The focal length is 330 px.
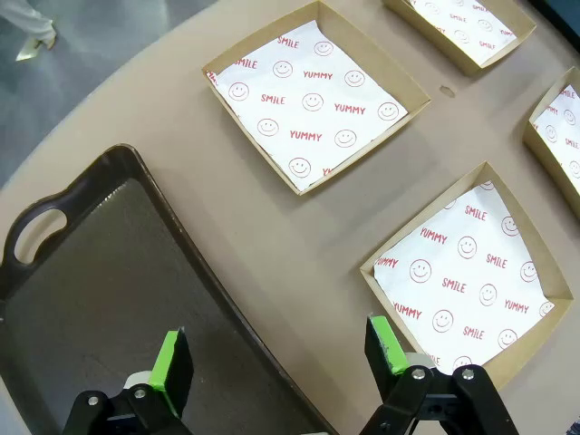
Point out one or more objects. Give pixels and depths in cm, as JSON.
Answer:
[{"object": "paper-lined boxes", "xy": [317, 101], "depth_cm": 26.7}]

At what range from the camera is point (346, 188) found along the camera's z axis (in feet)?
0.843

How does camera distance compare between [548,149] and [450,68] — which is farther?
[450,68]

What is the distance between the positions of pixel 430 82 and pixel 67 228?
0.372 m

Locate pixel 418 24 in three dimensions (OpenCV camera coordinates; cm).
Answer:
(13.2, -19.6, 26.4)

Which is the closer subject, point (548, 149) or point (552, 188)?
point (548, 149)

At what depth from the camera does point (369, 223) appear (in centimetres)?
25.1

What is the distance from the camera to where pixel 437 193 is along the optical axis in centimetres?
25.0

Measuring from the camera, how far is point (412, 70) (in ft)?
0.885

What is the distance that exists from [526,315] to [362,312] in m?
0.149

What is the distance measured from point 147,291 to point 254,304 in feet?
0.298

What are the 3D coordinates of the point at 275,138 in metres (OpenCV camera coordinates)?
(-0.008, -0.071, 0.267)

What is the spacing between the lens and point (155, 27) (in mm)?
1030

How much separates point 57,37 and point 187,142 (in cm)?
153.6

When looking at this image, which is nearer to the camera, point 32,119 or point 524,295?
point 524,295

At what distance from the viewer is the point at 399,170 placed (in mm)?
255

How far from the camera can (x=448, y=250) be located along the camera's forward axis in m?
0.238

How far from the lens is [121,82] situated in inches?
11.81
